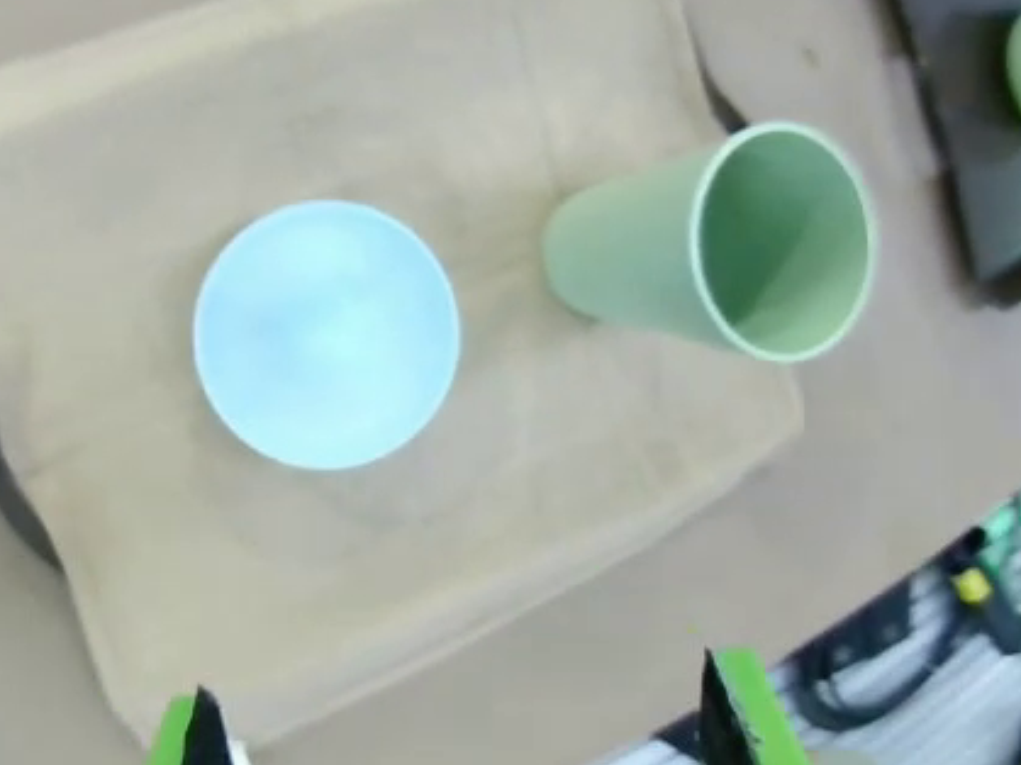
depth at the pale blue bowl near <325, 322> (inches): 15.3
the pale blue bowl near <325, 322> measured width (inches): 4.6
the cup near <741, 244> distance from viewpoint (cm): 36.1
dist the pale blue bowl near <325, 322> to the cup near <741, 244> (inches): 7.3
